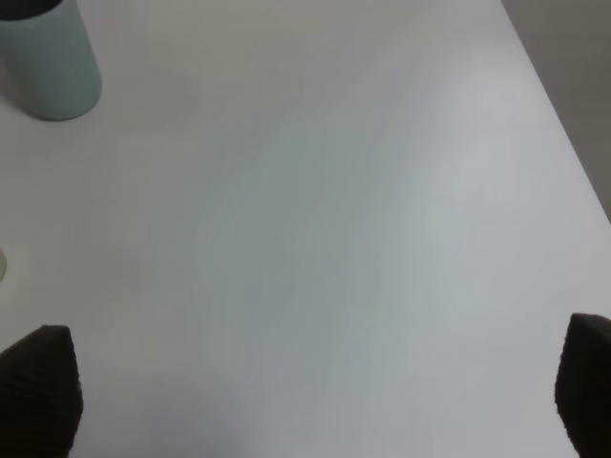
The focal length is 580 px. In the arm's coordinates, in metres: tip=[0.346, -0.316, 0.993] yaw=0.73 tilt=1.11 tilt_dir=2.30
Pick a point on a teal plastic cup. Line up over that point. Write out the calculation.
Teal plastic cup: pixel (49, 56)
Spot straight below the gripper: below the image
Offset right in the image ≈ -0.167 m
Offset up in the image ≈ 0.295 m
Image right, in the arm's axes = (cos(yaw), sin(yaw)) = (cos(0.73), sin(0.73)) = (0.745, 0.667)
Image up, in the arm's axes = (-sin(yaw), cos(yaw)) = (-0.667, 0.745)
Move = offset right × image right + offset up × image up = -0.167 × (0.745, 0.667) + 0.295 × (-0.667, 0.745) = (-0.321, 0.108) m
New position = tip + move = (0.346, -0.316) + (-0.321, 0.108) = (0.025, -0.208) m
Length of the move = √((-0.321)² + 0.108²) = 0.339 m
Lined up before the move (within 0.02 m)? 0.339 ≥ 0.02, so no
